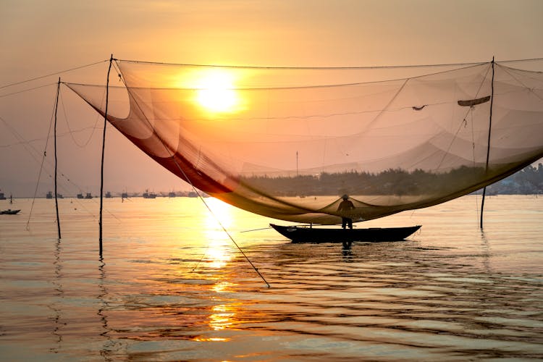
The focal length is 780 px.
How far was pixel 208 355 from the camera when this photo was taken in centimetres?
1156

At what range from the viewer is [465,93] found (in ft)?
70.1

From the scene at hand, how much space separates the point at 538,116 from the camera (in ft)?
69.5

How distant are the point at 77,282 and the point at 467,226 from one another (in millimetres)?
48709

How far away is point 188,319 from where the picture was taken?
14.6 meters

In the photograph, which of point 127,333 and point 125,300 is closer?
point 127,333

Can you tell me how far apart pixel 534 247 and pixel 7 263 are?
75.3 feet

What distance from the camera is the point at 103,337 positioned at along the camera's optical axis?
12.9m

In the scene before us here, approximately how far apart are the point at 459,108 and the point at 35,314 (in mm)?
12531

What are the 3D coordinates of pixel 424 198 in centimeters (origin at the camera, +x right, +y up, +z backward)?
(434, -50, -2198)

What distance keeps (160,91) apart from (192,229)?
46210 mm

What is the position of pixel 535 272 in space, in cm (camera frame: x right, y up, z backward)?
(786, -273, -2308)

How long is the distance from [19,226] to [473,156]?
2403 inches

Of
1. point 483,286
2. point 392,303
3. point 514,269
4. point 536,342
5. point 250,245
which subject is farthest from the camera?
point 250,245

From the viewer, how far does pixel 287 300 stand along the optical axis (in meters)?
17.1

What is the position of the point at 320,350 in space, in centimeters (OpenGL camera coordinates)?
(74, -257, -1177)

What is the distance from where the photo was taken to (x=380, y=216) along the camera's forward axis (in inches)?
934

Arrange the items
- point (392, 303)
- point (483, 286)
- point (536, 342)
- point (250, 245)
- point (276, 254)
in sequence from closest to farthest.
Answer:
1. point (536, 342)
2. point (392, 303)
3. point (483, 286)
4. point (276, 254)
5. point (250, 245)

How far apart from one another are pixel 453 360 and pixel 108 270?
1694 centimetres

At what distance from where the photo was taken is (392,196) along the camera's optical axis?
880 inches

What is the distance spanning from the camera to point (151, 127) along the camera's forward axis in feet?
67.2
